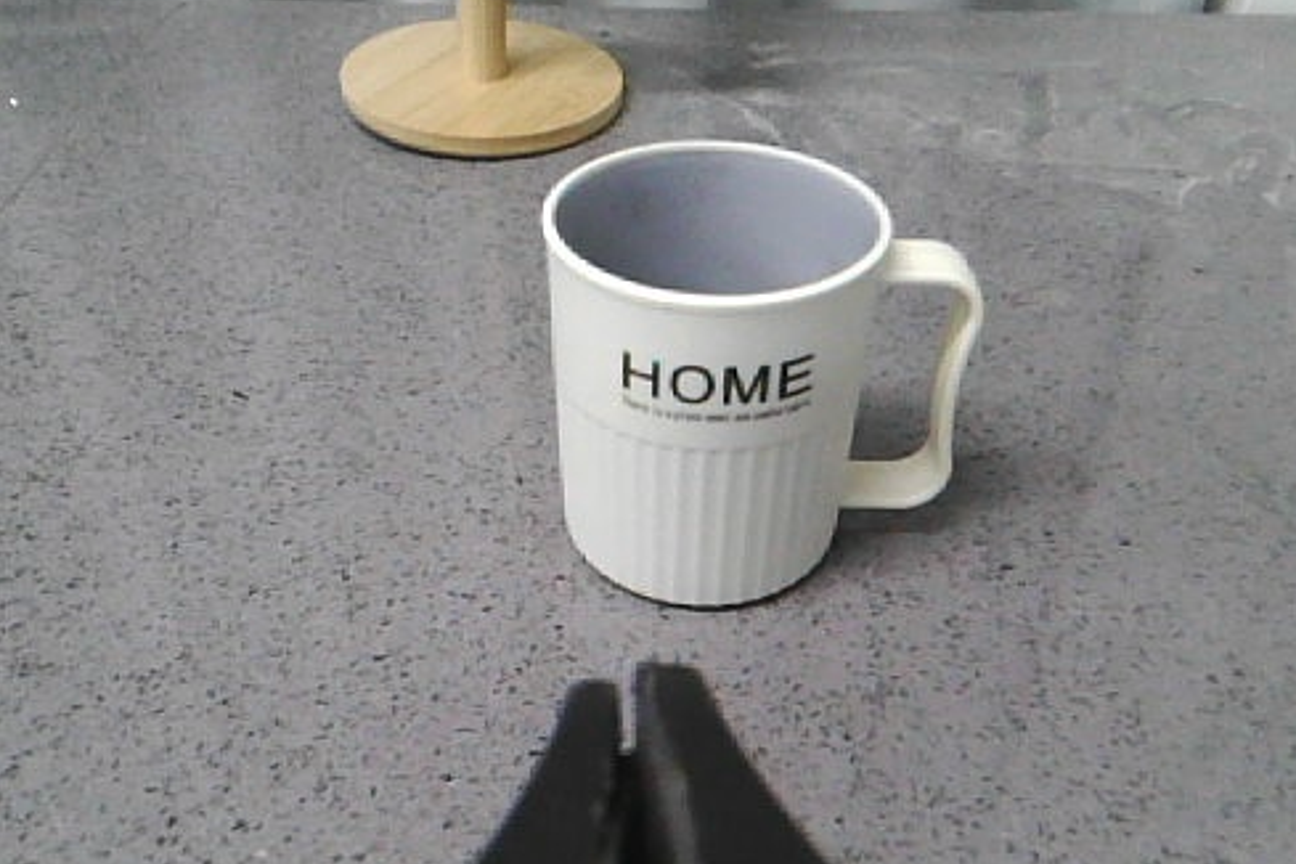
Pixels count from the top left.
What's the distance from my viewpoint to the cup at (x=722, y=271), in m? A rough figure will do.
Close to 0.34 m.
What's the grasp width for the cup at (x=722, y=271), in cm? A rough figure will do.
Roughly 10 cm.
